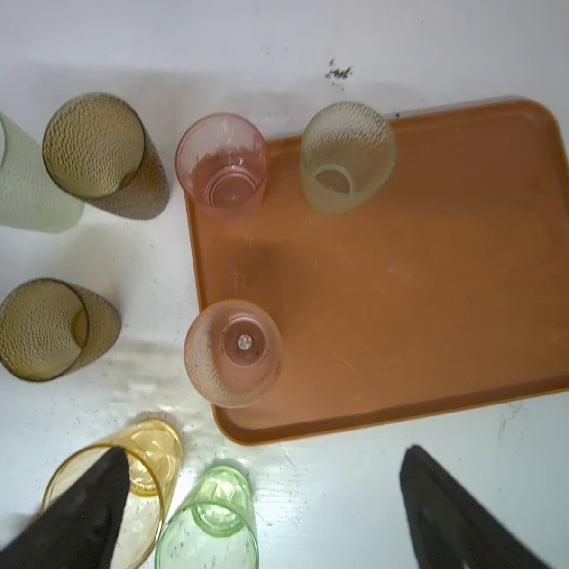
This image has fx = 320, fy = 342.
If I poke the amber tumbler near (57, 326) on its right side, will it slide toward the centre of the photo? No
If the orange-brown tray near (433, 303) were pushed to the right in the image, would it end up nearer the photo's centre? No
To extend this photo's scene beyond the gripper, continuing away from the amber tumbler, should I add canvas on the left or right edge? Right
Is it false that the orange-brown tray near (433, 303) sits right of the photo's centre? No
